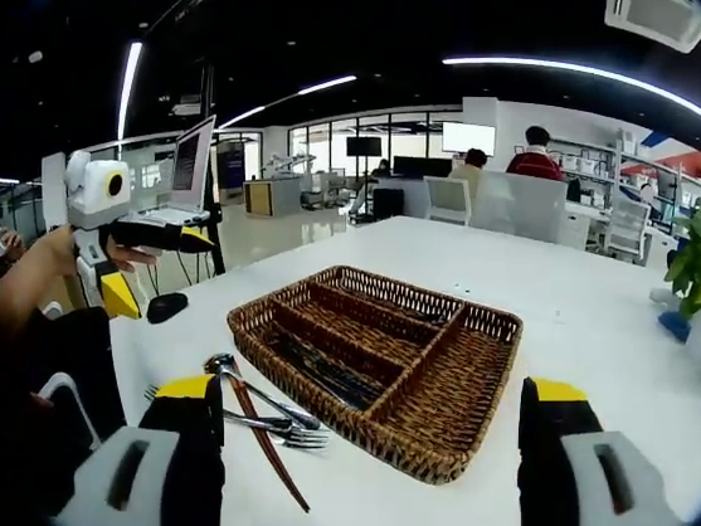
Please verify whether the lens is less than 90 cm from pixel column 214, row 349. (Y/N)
Y
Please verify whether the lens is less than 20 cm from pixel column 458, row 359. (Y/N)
N
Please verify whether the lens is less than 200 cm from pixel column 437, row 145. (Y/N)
N
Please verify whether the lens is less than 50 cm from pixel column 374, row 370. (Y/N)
Y
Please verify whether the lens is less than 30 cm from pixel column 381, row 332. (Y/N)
N
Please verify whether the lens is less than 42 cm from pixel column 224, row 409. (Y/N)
Y
